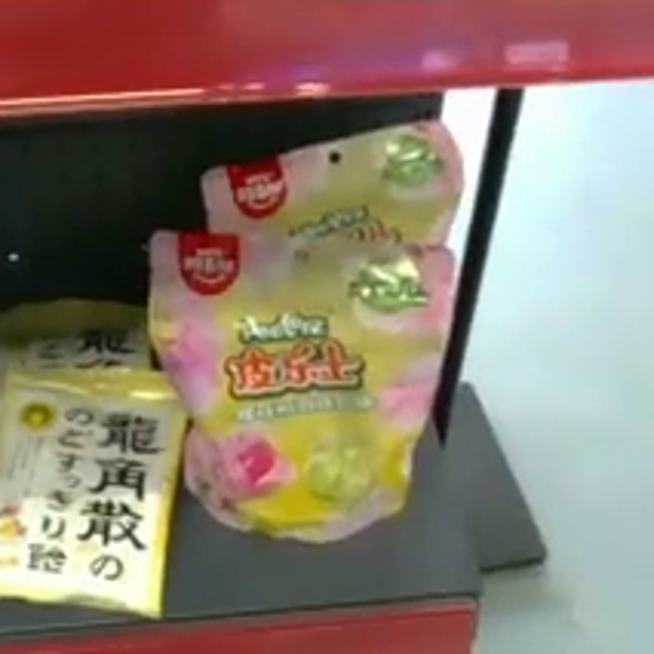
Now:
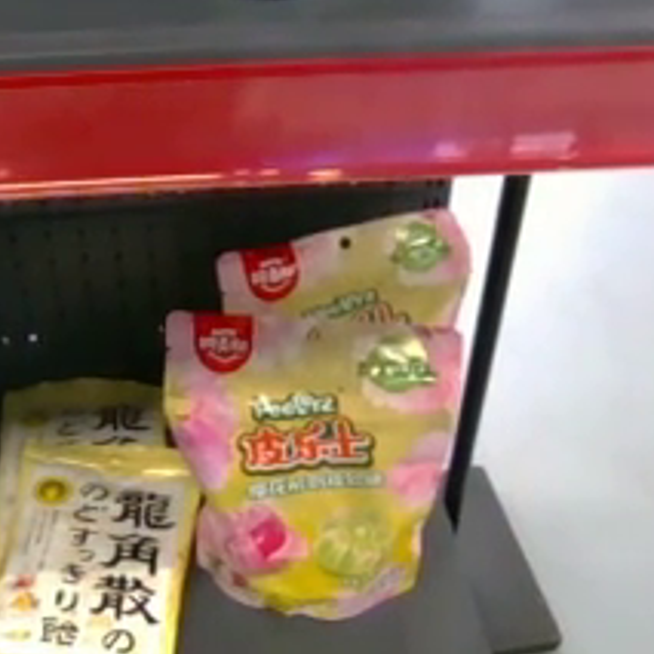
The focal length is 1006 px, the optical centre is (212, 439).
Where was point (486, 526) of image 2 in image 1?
[474, 442]
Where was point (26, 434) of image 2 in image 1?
[8, 357]
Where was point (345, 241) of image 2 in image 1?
[334, 155]
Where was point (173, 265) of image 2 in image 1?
[156, 181]
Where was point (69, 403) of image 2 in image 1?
[52, 326]
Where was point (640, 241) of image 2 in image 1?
[632, 149]
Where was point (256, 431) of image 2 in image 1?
[243, 354]
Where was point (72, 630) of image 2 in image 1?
[59, 557]
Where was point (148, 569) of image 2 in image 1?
[136, 494]
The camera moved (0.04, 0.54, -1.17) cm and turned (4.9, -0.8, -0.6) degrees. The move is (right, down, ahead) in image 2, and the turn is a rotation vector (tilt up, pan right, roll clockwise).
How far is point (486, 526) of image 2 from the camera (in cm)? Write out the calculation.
Match in image 1: (474, 442)
Lens distortion: small
Without the rotation = (474, 442) rotated by (-4.9, 0.8, 0.6) degrees = (490, 531)
Parallax in y = 531 - 526 = 5 px, too small to triangulate
Estimated depth ≈ 130.5 cm
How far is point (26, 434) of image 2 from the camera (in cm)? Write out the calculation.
Match in image 1: (8, 357)
Lens distortion: small
Without the rotation = (8, 357) rotated by (-4.9, 0.8, 0.6) degrees = (24, 441)
Parallax in y = 441 - 434 = 7 px, too small to triangulate
Estimated depth ≈ 76.0 cm
